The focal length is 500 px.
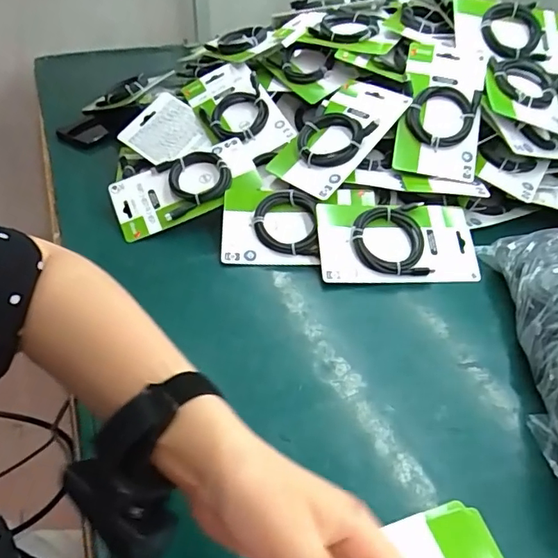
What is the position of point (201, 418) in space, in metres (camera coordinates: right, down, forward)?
(-0.041, 0.073, 0.260)

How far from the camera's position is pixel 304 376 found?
432mm

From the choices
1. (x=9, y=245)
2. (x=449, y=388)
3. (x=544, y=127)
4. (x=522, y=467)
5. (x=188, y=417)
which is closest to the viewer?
(x=188, y=417)

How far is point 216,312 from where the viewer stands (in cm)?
50.2

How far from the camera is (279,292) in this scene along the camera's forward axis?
1.722 feet

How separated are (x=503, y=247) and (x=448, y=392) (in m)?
0.208

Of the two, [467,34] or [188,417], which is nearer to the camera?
[188,417]

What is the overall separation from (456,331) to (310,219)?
0.656 ft

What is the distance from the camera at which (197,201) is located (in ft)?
1.962

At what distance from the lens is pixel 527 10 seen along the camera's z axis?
69.7 cm

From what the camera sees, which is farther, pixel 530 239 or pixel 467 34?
pixel 467 34

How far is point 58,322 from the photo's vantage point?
0.336 m

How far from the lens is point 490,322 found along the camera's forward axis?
530mm

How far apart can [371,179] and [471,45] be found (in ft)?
0.744

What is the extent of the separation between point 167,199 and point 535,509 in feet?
1.596

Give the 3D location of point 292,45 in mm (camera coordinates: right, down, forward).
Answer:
(19, -344, 734)

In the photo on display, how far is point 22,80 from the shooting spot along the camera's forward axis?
3.867 ft

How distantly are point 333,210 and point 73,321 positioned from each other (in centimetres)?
33.4

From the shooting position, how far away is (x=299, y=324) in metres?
0.479

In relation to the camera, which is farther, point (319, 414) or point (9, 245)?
point (319, 414)

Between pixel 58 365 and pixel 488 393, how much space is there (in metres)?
0.357

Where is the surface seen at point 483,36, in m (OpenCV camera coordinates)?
(0.267, -0.317, 0.652)

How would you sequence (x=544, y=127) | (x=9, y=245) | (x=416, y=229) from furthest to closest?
(x=544, y=127) → (x=416, y=229) → (x=9, y=245)
